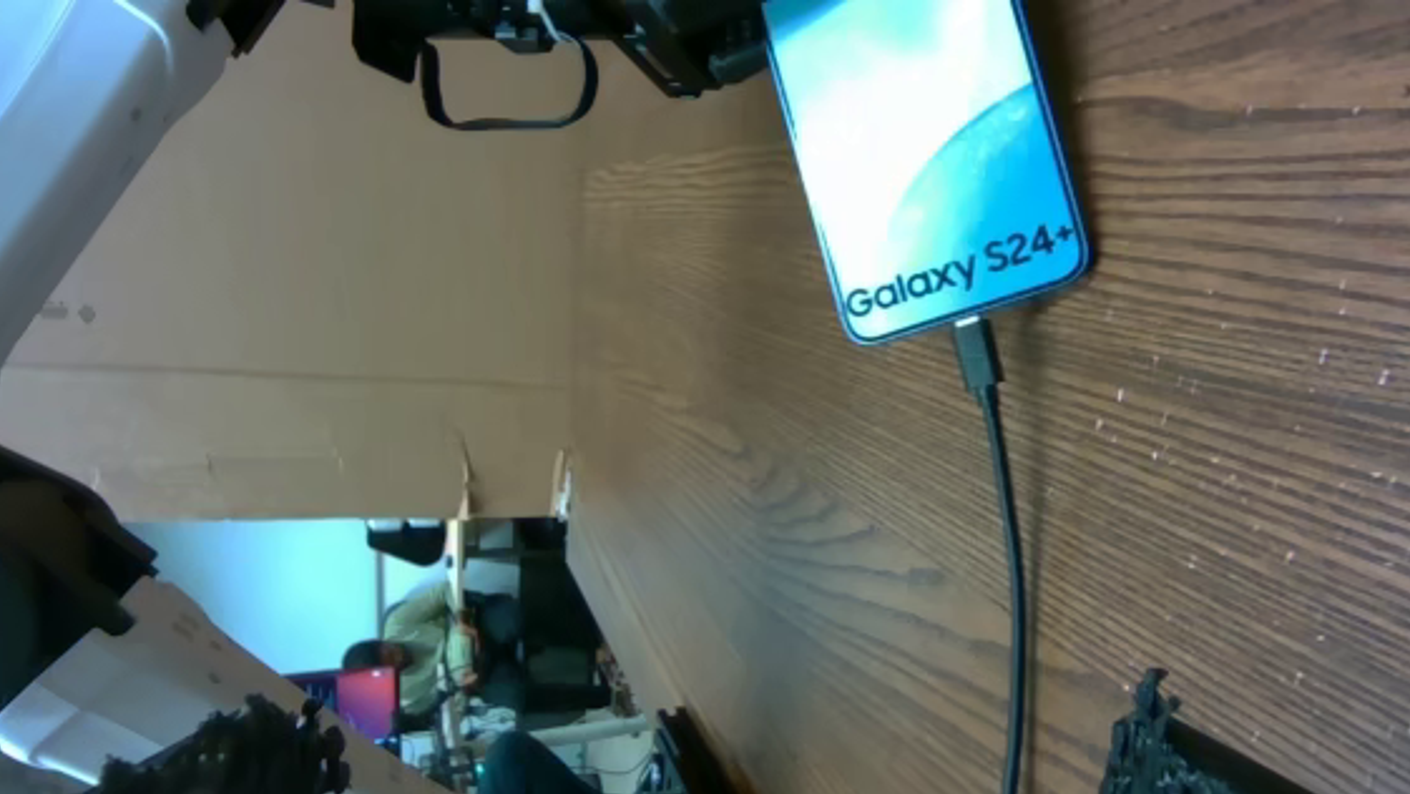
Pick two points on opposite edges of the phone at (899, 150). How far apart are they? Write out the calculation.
Real span: about 8.1 cm
Opposite edges: (802, 177), (1049, 110)
Apparent span = sqrt((1049 - 802)^2 + (177 - 110)^2) = 256 px
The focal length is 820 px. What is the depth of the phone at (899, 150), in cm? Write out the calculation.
Distance from the camera = focal length * real span / apparent span = 820 * 8.1 / 256 = 25.9 cm
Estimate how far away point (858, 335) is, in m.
0.282
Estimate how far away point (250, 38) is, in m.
0.295
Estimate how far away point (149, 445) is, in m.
0.756
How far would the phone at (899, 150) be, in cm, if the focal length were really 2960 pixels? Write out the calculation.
Distance from the camera = focal length * real span / apparent span = 2960 * 8.1 / 256 = 93.7 cm
